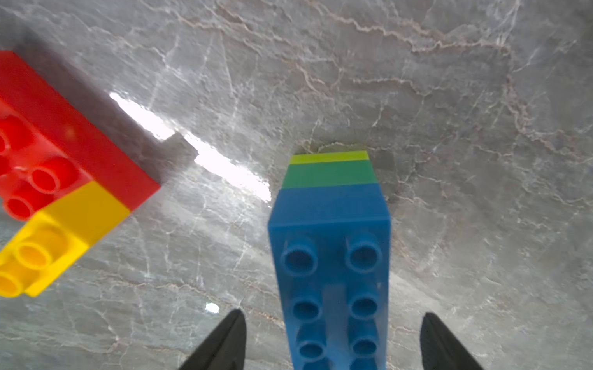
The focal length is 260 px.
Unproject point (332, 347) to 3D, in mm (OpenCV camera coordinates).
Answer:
(12, 48, 83)

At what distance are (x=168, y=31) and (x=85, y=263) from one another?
112 mm

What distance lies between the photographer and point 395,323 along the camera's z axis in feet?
0.476

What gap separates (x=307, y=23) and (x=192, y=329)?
15.5cm

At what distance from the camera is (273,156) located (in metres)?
0.111

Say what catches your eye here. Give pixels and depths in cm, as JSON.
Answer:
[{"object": "dark-green brick", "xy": [328, 174], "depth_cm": 9.0}]

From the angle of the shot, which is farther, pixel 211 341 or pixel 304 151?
pixel 304 151

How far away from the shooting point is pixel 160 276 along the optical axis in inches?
5.61

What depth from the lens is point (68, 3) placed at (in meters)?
0.096

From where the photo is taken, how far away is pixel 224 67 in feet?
0.325

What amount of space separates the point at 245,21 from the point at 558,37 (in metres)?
0.112

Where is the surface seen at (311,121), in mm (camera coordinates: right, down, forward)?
(6, -23, 104)

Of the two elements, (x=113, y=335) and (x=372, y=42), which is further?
(x=113, y=335)

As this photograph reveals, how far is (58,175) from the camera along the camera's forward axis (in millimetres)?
99

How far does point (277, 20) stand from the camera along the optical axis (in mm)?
91

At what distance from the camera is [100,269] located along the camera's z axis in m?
0.143

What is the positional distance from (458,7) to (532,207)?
90 millimetres

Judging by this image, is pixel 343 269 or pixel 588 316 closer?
pixel 343 269
